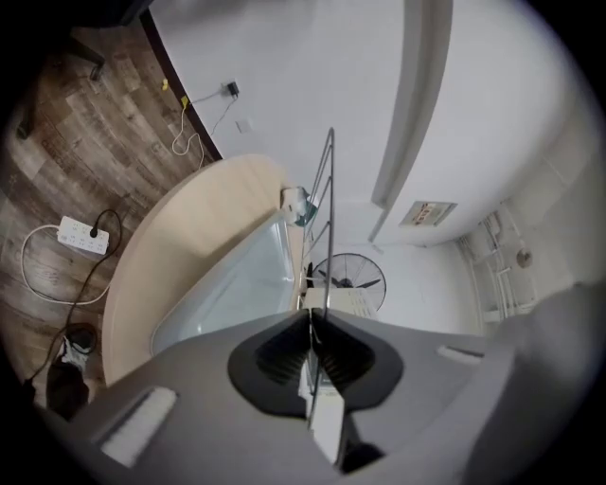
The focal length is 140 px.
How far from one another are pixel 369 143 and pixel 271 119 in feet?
2.109

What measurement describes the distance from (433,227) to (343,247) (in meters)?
1.171

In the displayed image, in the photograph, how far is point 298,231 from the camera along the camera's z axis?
53.9 cm

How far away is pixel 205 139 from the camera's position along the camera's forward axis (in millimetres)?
710

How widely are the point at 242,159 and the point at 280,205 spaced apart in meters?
0.169

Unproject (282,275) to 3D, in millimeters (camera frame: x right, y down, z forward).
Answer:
(-59, 83, 349)

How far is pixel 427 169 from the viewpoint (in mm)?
747

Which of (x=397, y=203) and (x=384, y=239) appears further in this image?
(x=384, y=239)

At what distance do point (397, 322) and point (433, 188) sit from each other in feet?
4.900

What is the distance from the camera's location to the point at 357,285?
128.9 centimetres

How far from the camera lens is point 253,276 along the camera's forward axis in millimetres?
217

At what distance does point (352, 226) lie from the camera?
155.9 cm

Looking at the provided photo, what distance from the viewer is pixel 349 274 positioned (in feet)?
4.217

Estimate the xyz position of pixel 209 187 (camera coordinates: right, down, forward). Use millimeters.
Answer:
(-98, -56, 124)

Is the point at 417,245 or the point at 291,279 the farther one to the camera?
the point at 417,245

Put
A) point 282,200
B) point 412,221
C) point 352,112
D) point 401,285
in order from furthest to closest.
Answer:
point 401,285, point 412,221, point 352,112, point 282,200

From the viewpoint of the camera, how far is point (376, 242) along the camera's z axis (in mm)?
1754

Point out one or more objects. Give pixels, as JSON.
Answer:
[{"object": "baking tray", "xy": [237, 294]}, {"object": "wire rack", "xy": [328, 219]}]
